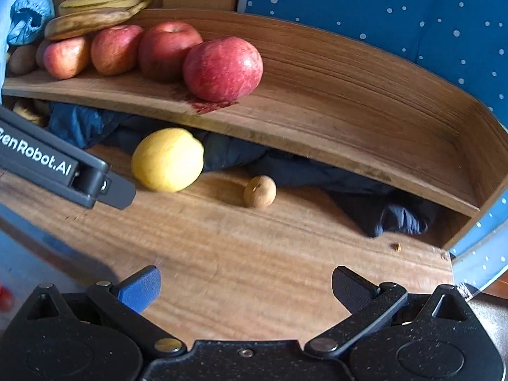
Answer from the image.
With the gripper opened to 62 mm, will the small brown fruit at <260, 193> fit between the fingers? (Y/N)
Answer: Y.
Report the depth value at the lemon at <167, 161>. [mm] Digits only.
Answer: 201
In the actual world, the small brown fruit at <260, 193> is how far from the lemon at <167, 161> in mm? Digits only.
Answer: 79
